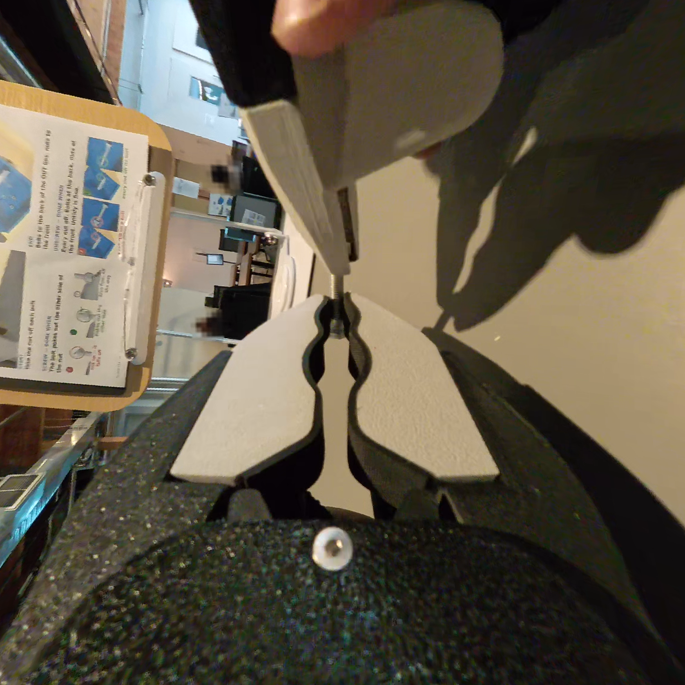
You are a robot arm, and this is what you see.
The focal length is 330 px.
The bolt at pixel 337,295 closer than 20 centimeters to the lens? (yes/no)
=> Yes
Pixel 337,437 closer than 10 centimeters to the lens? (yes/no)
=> No
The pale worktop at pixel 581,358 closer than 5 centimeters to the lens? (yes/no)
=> No
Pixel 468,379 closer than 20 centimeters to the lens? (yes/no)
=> Yes
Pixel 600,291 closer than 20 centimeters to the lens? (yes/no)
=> Yes
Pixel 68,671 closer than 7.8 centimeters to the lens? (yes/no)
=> Yes
